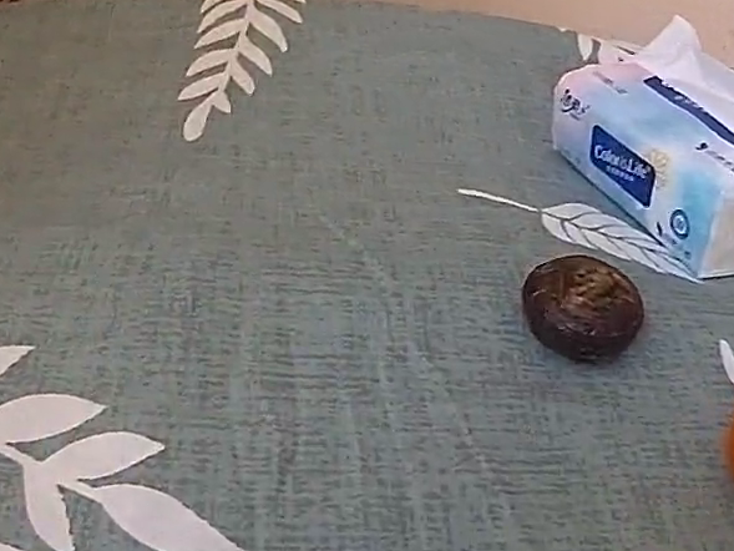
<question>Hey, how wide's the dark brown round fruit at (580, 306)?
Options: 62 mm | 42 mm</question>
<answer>42 mm</answer>
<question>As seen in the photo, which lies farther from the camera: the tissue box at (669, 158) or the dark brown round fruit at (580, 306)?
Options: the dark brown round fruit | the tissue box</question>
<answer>the tissue box</answer>
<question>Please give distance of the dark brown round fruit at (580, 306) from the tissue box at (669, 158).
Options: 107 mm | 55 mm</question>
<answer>107 mm</answer>
